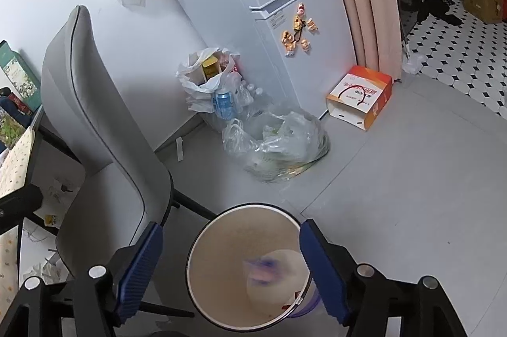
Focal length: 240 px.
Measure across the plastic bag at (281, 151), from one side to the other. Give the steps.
True size ≈ 29.4 cm
Edges: (257, 111), (295, 175)
Apparent size = sqrt((295 - 257)^2 + (175 - 111)^2) = 74 px
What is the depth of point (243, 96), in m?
0.940
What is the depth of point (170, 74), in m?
1.134
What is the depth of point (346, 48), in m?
0.894
